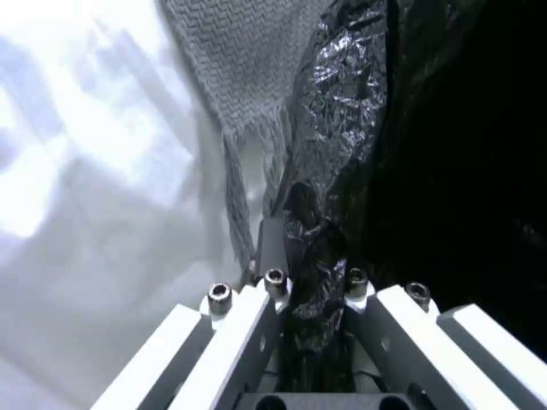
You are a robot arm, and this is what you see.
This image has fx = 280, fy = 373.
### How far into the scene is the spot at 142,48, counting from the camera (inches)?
~8.3in

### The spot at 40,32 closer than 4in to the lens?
nope

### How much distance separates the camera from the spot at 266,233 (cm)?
~11.3cm

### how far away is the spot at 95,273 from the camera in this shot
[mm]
~197mm

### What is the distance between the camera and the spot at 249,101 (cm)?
~26.2cm

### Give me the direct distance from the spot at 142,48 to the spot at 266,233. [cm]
~16.8cm

